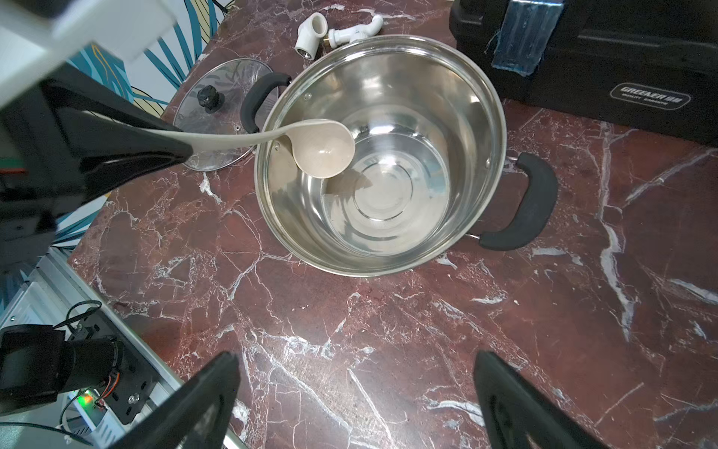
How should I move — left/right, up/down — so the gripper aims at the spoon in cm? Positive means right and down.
[-4.3, -2.5]
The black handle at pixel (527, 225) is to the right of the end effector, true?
yes
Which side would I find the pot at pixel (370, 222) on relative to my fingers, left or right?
right
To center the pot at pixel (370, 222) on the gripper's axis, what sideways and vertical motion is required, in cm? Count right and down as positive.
[2.3, 7.4]
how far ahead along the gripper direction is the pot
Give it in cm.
25.9
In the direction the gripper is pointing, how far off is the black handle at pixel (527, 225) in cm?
11.1
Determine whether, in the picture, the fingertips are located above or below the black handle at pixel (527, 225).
below
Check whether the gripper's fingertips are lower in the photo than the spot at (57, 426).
no
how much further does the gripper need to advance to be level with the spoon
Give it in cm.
28.5
